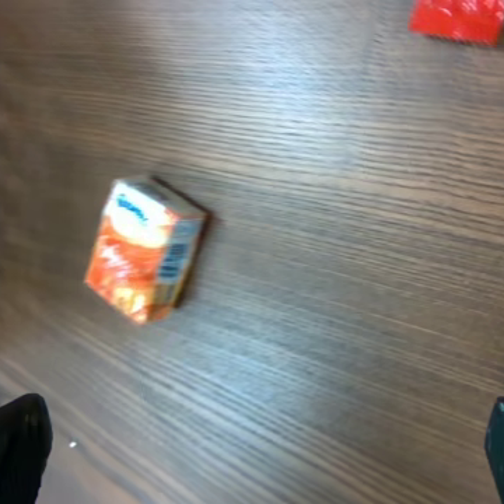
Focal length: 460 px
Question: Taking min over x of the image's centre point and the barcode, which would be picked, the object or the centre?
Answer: The object.

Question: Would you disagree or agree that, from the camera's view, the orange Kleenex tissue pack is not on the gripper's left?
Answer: Disagree.

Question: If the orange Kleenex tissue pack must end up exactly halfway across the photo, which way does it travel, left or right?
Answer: Right.

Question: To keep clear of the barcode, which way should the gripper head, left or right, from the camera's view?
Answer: Right.

